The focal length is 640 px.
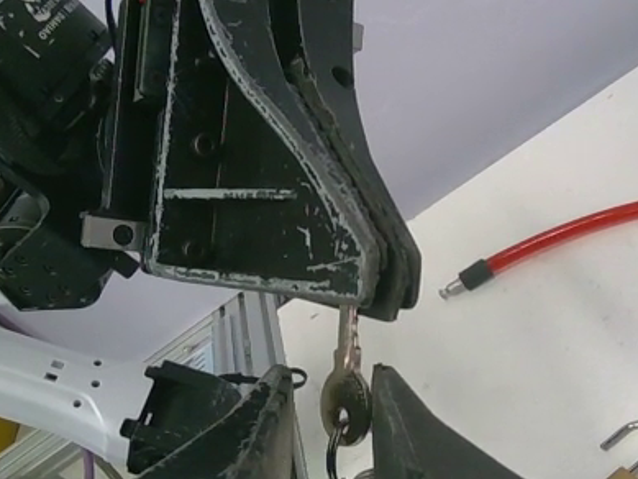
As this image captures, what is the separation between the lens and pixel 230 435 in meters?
0.10

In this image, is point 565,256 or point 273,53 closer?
point 273,53

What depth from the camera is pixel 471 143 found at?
74.4 centimetres

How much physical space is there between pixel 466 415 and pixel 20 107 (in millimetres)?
355

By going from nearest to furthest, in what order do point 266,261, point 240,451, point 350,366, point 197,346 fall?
point 240,451, point 350,366, point 266,261, point 197,346

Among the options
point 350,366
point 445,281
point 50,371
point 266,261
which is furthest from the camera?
point 445,281

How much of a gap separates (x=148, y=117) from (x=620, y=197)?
1.454 feet

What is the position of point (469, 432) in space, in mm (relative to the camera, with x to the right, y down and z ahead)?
(110, 140, 450)

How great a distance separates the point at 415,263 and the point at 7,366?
0.38m

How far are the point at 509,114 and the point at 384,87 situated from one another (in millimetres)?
152

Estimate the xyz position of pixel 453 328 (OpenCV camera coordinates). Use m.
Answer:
(0.114, 0.076, 0.532)

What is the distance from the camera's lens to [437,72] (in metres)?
0.69

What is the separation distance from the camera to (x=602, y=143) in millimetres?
587

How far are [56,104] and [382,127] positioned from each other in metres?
0.50

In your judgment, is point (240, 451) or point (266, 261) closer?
point (240, 451)

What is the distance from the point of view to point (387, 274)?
5.35 inches

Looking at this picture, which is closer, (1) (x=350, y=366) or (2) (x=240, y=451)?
(2) (x=240, y=451)

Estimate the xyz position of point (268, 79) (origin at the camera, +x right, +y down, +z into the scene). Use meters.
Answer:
(-0.013, -0.040, 0.168)

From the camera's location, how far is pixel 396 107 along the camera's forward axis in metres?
0.71

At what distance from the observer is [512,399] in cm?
44.8

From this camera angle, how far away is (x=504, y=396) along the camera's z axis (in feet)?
1.49

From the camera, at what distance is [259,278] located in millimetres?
157

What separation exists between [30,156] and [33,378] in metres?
0.22
